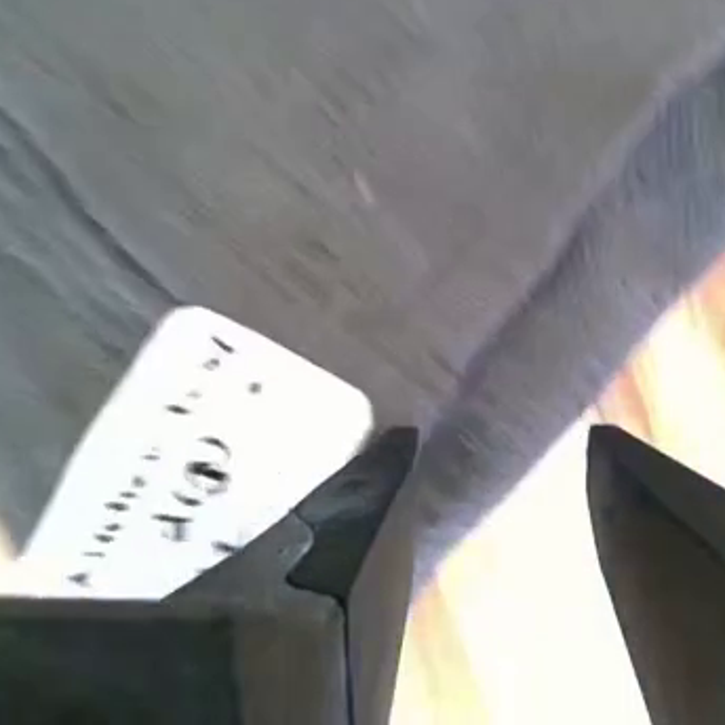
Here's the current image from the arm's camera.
How much do I need to move up or down, in my own frame, to center the gripper on the fabric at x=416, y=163? Round it.
Answer:
Up: 4 cm.
Should the jaws be shifted right to match up with the white tag? Answer yes or no.
Answer:
No.
Sideways move to line up with the fabric, please. Round it.
Answer:
Left: 2 cm.
